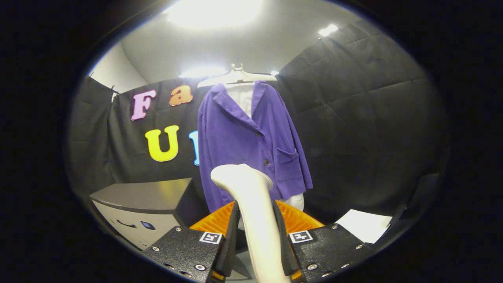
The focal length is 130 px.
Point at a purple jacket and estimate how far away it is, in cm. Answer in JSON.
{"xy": [243, 145], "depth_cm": 46.0}
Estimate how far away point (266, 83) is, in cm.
50.7
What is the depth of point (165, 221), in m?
0.199
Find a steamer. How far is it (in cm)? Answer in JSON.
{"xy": [251, 212], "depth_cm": 11.2}
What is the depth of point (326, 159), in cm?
80.2
